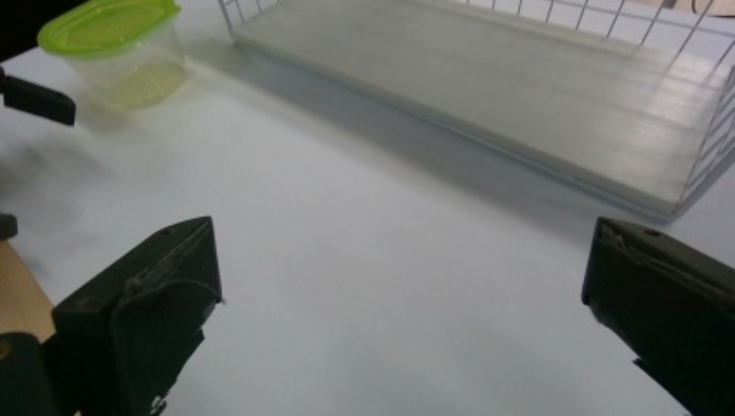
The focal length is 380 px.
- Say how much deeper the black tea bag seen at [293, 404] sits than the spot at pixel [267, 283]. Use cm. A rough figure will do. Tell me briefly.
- I can't find the black tea bag in this picture.
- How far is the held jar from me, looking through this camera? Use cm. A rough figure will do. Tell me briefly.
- I don't see any held jar in this image.
